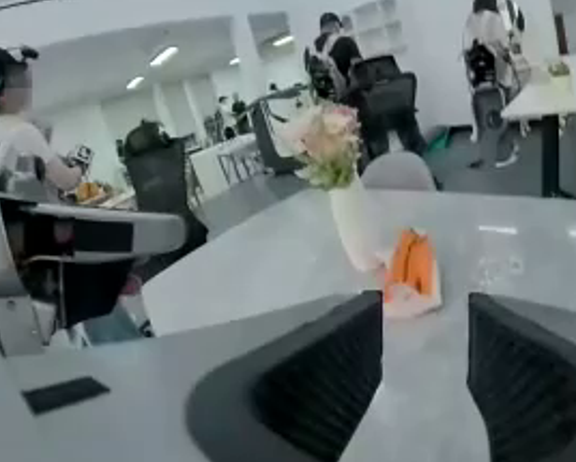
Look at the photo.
Operator: how far away is the spot at <544, 136> from the camera in this shot
Report lengths in centimeters. Return JSON.
Robot: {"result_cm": 127.2}
Operator: How far off is the orange packet at pixel <415, 265> from whoever took this picture? Report lengths in centimeters. Return JSON.
Robot: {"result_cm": 50.6}
Operator: What distance is the spot at <469, 291> from the camera at? Report lengths in centimeters. Return JSON.
Robot: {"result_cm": 46.1}
Operator: Depth check: which is nearer the camera, the spot at <254, 127> or the spot at <235, 314>? Return JSON.
Robot: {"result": "spot at <235, 314>"}
Operator: Camera distance of the spot at <450, 329>? Report lengths in centimeters. Return JSON.
Robot: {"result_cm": 42.1}
Operator: Tell me how far into the scene the spot at <531, 261> sits, measured from the camera. Report lengths in centimeters. Return JSON.
Robot: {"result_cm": 43.7}
